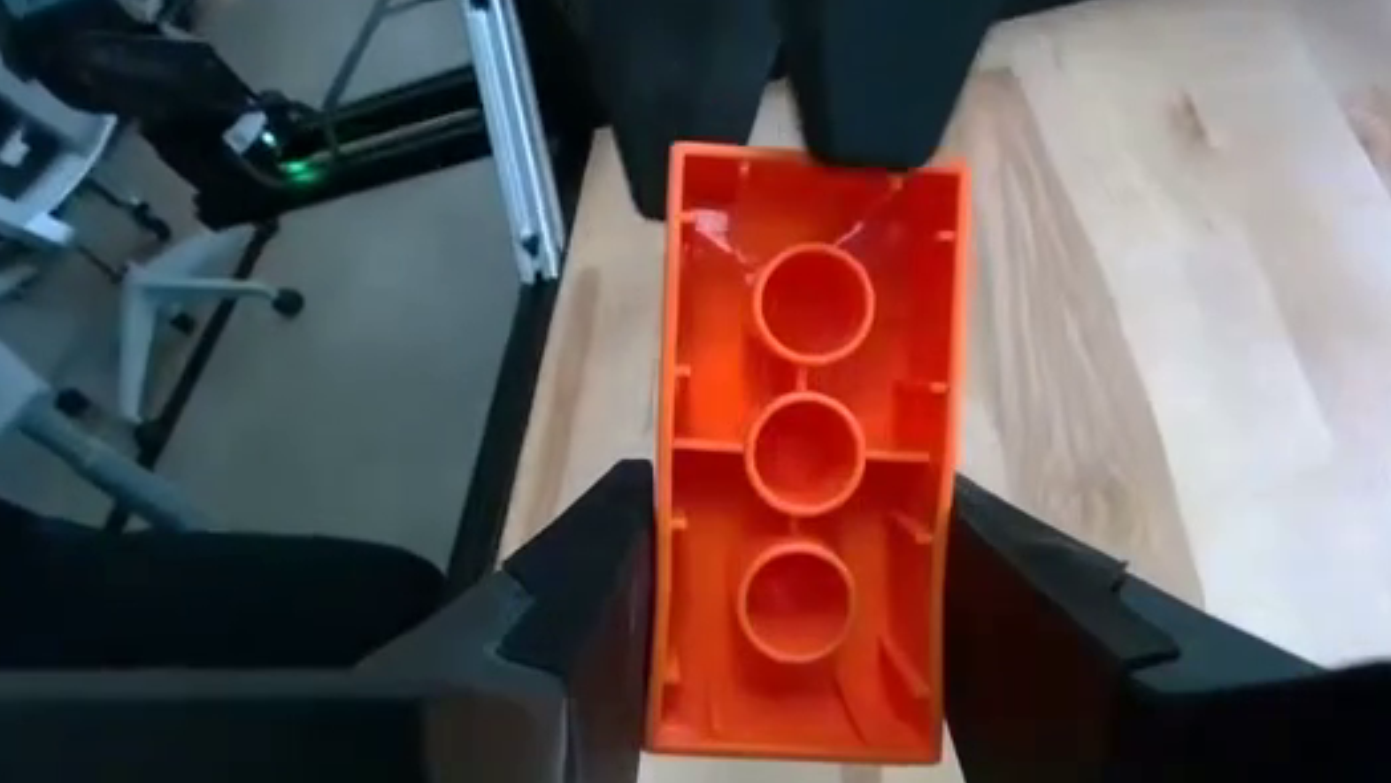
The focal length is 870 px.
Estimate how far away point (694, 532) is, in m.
0.092
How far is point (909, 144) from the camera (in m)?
0.076
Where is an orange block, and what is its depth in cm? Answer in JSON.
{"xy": [816, 253], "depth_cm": 9.0}
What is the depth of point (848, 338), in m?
0.090
